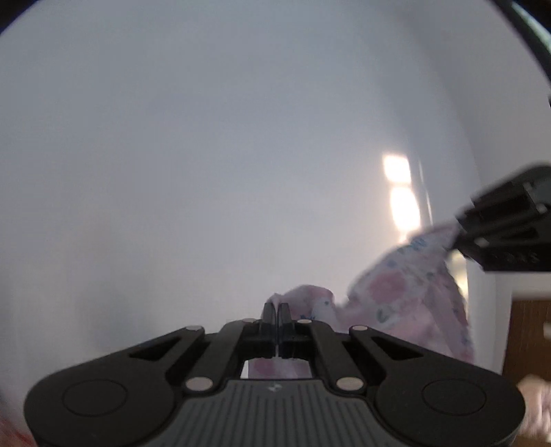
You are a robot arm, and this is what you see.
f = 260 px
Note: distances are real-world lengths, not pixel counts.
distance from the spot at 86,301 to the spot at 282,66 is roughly 83 centimetres
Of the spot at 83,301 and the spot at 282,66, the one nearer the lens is the spot at 83,301.
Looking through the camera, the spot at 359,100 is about 72 centimetres away.
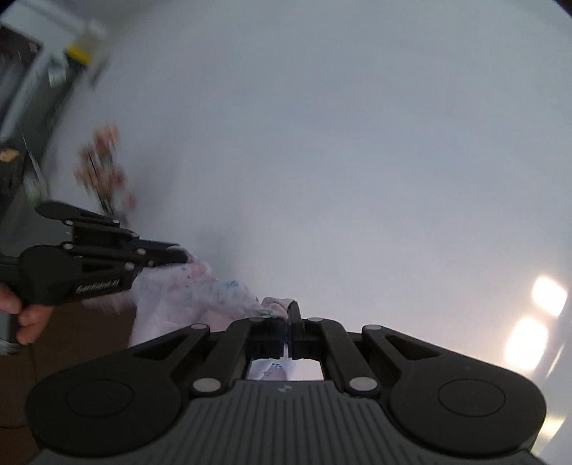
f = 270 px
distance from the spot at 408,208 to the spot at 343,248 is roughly 18 centimetres
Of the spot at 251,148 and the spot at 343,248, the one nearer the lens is the spot at 343,248.
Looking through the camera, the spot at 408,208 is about 57 centimetres away.
